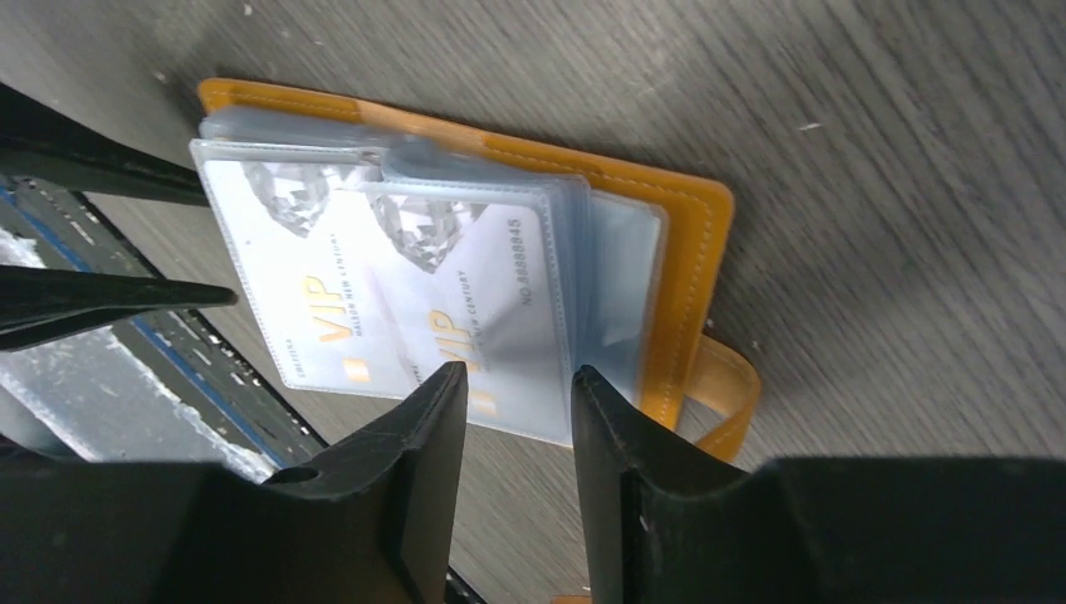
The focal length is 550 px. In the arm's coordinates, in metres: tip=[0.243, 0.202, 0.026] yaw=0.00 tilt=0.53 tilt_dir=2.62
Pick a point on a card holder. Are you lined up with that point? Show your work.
Card holder: at (694, 200)
Spot straight below the gripper: (516, 373)
Offset right in the image ≈ 0.036 m
Offset up in the image ≈ 0.053 m
Image right, in the arm's axes = (cos(yaw), sin(yaw)) = (cos(0.00), sin(0.00)) = (1.000, 0.000)
Image up, in the arm's axes = (-sin(yaw), cos(yaw)) = (0.000, 1.000)
Move = offset right · image right + offset up · image up = 0.036 · (1.000, 0.000) + 0.053 · (0.000, 1.000) = (0.036, 0.053) m
Goal = tip + move = (0.243, 0.202) + (0.036, 0.053) = (0.279, 0.255) m
Distance to move = √(0.036² + 0.053²) = 0.064 m
Lined up (within 0.02 m)? 0.064 ≥ 0.02, so no
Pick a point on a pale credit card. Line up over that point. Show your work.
Pale credit card: at (397, 286)
Spot straight below the gripper: (516, 373)
Offset right in the image ≈ -0.034 m
Offset up in the image ≈ 0.021 m
Image right, in the arm's axes = (cos(yaw), sin(yaw)) = (cos(0.00), sin(0.00)) = (1.000, 0.000)
Image up, in the arm's axes = (-sin(yaw), cos(yaw)) = (0.000, 1.000)
Move = offset right · image right + offset up · image up = -0.034 · (1.000, 0.000) + 0.021 · (0.000, 1.000) = (-0.034, 0.021) m
Goal = tip + move = (0.243, 0.202) + (-0.034, 0.021) = (0.209, 0.223) m
Distance to move = √((-0.034)² + 0.021²) = 0.040 m
Lined up before moving (within 0.02 m)? 0.040 ≥ 0.02, so no
